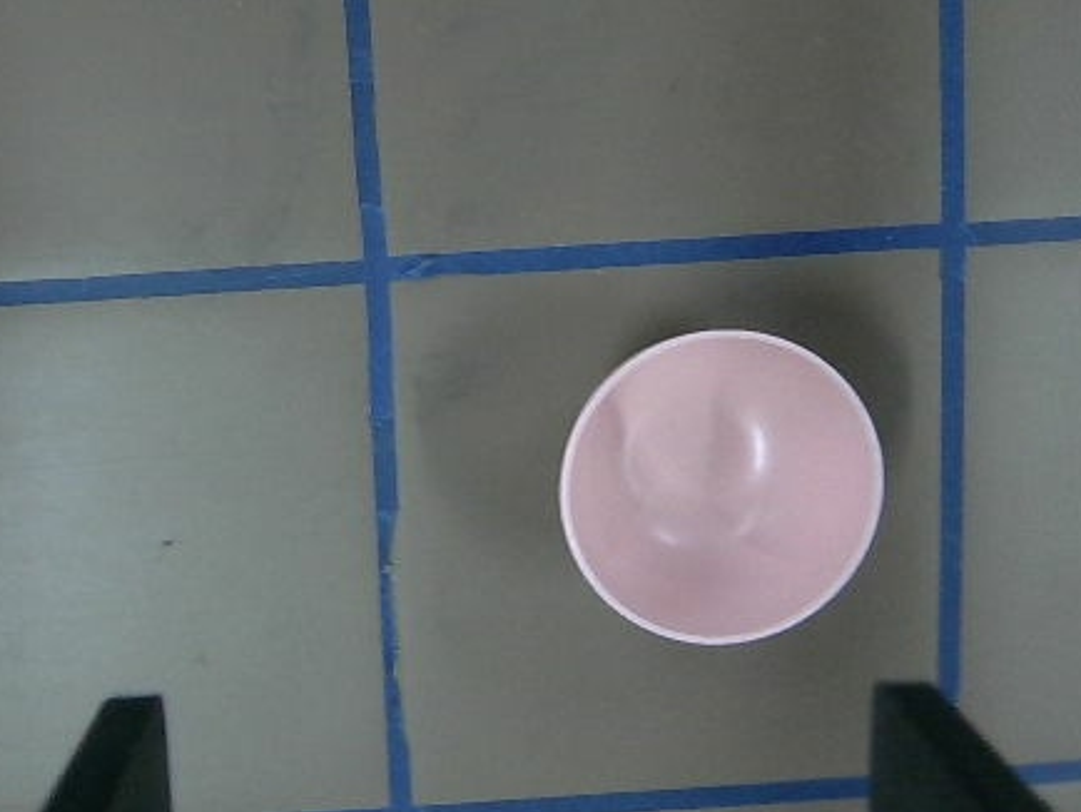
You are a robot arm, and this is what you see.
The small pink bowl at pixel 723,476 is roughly 0.121 meters across.
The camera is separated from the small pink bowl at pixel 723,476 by 0.481 meters.
